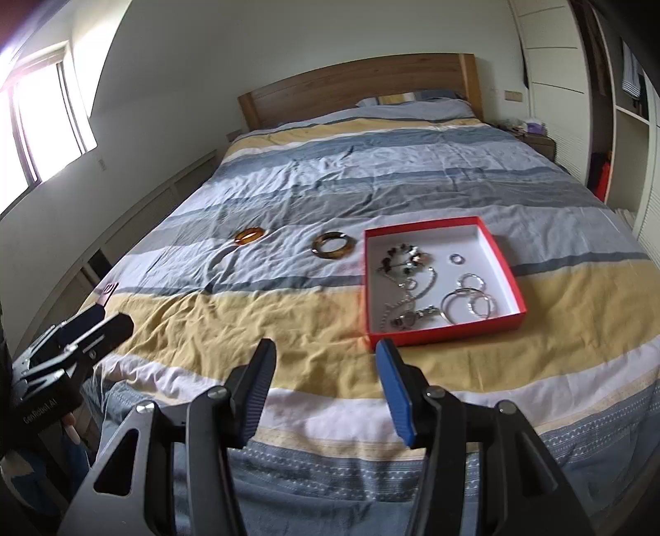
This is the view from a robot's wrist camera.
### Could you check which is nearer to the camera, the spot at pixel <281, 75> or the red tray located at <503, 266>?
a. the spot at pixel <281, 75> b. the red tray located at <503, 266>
b

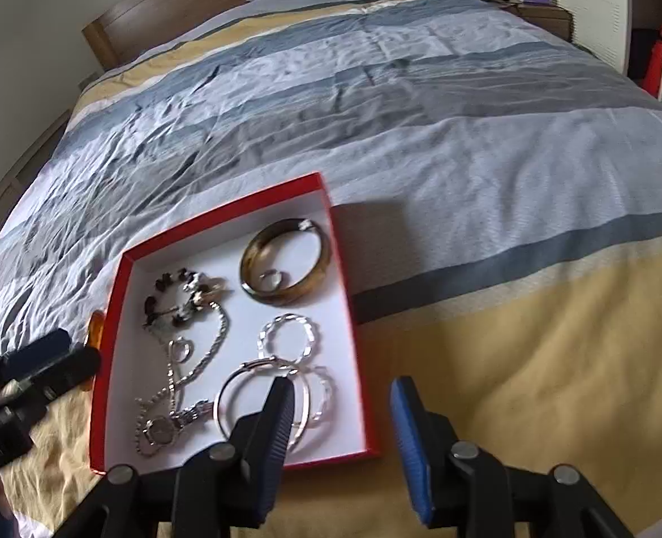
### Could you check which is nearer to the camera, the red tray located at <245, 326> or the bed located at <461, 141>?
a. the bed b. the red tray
b

